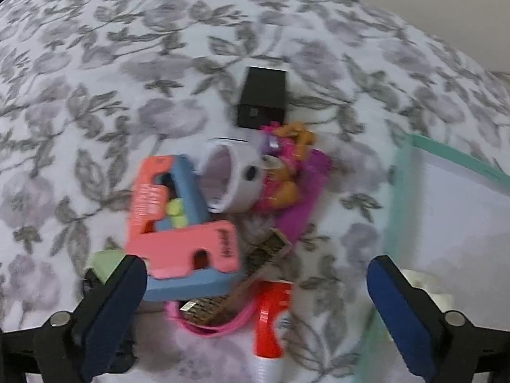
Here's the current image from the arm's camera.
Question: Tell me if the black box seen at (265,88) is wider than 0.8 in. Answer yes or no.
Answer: yes

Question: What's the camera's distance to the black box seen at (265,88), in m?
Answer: 0.238

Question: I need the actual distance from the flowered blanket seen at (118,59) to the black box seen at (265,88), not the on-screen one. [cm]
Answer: 18.2

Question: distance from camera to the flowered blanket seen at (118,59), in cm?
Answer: 28.6

